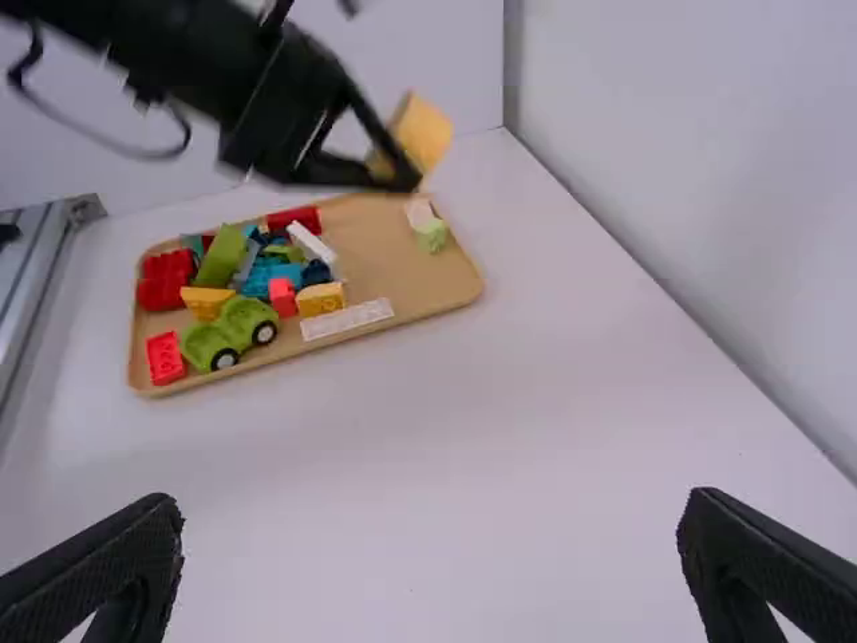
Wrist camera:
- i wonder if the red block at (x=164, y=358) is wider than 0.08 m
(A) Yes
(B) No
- (B) No
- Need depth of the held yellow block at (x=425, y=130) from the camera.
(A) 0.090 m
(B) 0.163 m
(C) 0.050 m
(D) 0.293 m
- (D) 0.293 m
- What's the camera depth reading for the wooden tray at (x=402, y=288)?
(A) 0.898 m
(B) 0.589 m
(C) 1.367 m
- (B) 0.589 m
